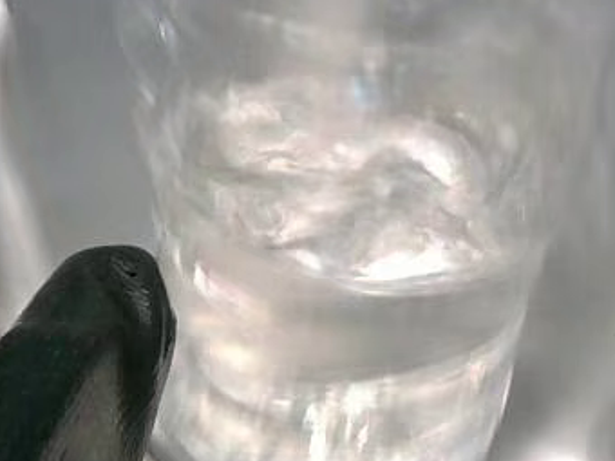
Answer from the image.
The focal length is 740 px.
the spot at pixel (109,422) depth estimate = 0.074 metres.
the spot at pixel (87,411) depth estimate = 0.069 metres.
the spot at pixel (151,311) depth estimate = 0.086 metres.
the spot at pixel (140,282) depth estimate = 0.089 metres.
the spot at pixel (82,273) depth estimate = 0.086 metres.
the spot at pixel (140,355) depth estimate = 0.081 metres.
